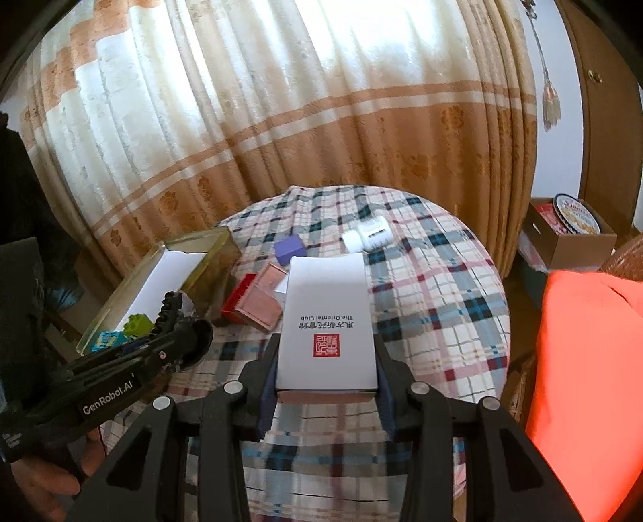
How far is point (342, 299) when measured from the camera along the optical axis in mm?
112

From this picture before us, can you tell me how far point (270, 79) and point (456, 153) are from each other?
1.880ft

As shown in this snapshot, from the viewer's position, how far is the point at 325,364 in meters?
0.09

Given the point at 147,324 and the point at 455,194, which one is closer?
the point at 147,324

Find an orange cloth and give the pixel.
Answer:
[583, 381]

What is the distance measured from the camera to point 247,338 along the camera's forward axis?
24.5 centimetres

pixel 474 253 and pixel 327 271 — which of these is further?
pixel 474 253

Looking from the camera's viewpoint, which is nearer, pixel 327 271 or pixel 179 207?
pixel 327 271

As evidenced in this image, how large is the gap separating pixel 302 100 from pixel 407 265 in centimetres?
50.6

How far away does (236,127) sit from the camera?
556mm

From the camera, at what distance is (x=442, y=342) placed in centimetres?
17.1

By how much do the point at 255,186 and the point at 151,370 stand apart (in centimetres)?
66.1

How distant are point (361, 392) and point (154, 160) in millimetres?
906

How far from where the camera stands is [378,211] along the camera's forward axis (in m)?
0.34

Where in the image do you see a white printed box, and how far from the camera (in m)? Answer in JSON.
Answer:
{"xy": [328, 317], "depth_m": 0.107}

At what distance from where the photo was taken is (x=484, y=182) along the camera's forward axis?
1.879ft

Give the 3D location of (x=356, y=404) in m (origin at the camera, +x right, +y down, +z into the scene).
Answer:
(0.023, 0.092, 0.160)

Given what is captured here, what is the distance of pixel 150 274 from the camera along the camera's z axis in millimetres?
390

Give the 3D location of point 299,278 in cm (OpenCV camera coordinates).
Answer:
(-1.2, 0.1, 12.3)
